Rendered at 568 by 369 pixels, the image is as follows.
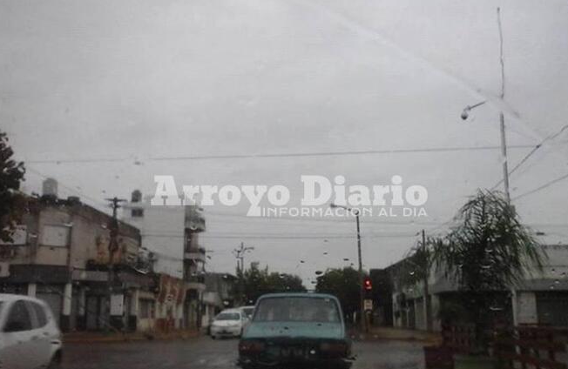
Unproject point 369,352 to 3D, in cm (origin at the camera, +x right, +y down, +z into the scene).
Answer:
(276, 543, 2277)

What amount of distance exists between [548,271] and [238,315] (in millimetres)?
19156

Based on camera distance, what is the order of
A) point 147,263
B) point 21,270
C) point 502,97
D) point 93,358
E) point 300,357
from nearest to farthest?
point 300,357, point 502,97, point 93,358, point 21,270, point 147,263

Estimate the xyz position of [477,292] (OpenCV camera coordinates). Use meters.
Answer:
(3.33, 1.86, 12.14)

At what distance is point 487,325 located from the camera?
1228 centimetres

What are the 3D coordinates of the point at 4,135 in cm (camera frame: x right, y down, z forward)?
(-643, -113, 1644)

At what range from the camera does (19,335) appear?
1013cm

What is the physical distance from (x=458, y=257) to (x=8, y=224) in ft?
40.5

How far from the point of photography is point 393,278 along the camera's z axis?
157 ft

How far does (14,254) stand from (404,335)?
22.8 metres

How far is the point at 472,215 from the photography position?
484 inches

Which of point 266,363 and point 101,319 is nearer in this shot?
point 266,363

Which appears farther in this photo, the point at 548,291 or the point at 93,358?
the point at 548,291

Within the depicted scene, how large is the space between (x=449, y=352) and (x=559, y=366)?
6.37m

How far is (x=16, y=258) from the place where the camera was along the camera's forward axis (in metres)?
41.0

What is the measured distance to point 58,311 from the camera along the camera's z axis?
135ft

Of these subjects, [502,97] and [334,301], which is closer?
[334,301]

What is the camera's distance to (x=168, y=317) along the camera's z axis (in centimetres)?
5463

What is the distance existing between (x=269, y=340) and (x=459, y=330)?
5.26 metres

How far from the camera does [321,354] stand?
10605 mm

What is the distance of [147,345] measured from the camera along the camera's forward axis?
28.8 metres

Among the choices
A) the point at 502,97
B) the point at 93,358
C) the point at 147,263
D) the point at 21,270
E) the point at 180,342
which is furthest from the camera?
the point at 147,263

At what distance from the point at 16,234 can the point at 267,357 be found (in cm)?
3192
